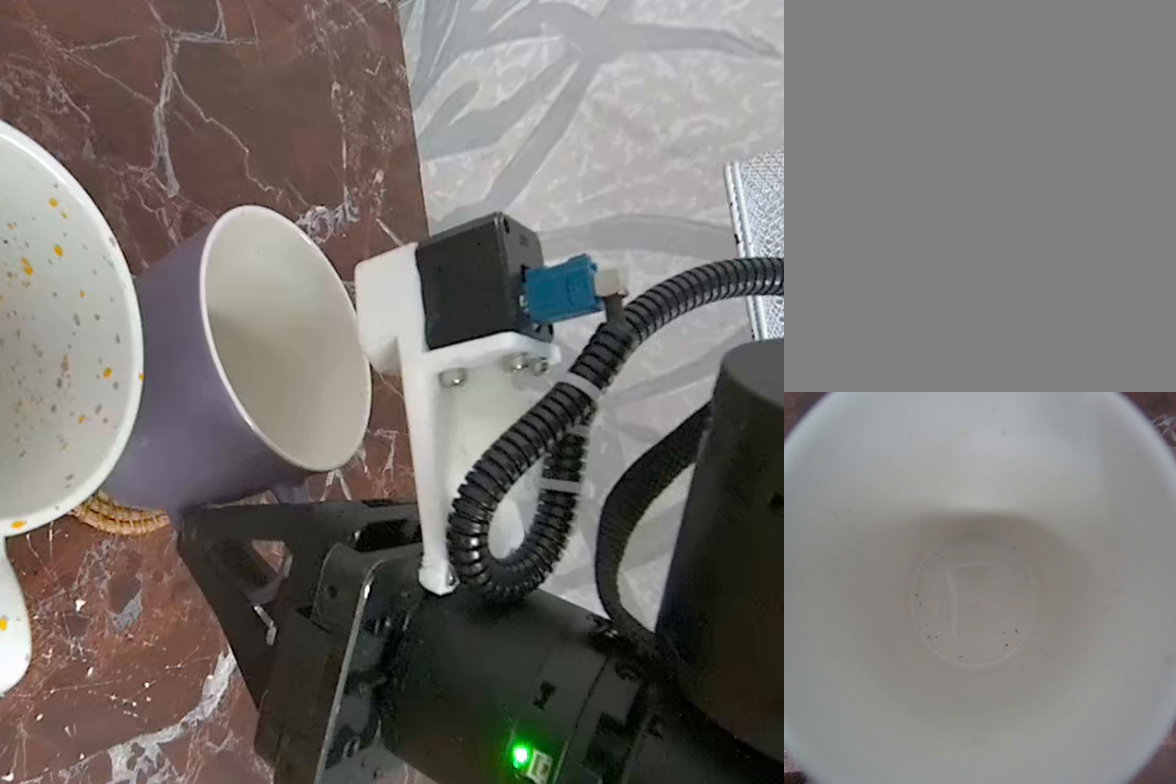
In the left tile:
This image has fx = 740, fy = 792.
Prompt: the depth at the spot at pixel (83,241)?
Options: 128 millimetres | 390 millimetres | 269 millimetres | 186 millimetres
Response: 186 millimetres

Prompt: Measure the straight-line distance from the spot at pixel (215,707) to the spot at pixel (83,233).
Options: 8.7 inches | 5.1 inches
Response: 8.7 inches

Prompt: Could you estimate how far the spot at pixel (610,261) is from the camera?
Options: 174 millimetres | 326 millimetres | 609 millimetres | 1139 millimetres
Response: 609 millimetres

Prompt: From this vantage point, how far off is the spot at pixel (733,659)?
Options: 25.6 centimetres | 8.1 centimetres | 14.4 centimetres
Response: 14.4 centimetres

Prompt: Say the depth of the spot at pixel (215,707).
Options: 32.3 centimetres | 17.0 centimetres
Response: 32.3 centimetres

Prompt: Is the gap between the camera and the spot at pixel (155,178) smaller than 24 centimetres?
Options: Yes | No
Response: No

